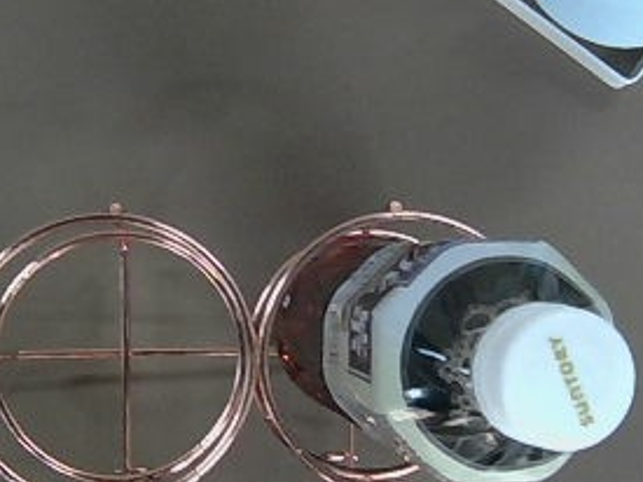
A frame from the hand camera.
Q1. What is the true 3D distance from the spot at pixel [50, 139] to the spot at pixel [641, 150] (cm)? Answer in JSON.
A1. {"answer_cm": 24.5}

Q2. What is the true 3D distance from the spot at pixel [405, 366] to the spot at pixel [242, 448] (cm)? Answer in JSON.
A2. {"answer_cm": 18.3}

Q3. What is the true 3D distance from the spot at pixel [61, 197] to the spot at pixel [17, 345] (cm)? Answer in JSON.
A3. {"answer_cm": 6.4}

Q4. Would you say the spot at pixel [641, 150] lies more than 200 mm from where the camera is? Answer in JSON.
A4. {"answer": true}

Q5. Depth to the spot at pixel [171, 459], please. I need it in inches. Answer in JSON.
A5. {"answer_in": 17.8}

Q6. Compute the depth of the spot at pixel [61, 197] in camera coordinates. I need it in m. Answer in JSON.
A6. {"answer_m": 0.447}

